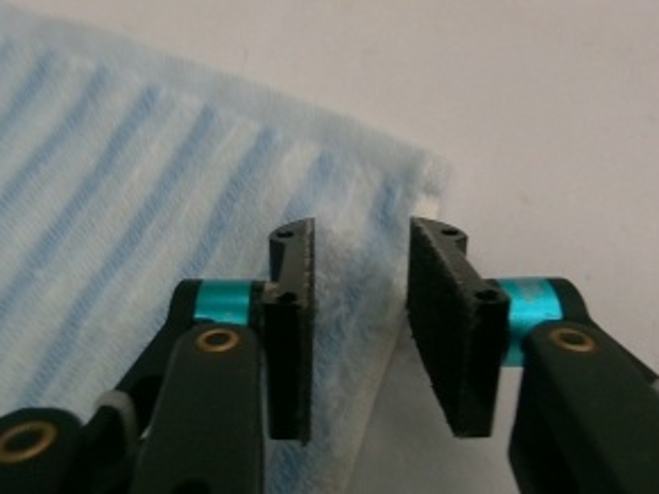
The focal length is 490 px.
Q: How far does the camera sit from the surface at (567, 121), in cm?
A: Approximately 13.3 centimeters.
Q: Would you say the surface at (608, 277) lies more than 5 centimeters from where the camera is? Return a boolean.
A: True
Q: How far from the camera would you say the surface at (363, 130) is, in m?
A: Approximately 0.133 meters.
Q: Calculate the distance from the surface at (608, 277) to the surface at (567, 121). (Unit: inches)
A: Approximately 1.8 inches.
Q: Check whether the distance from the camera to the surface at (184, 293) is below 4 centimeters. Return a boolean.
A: False
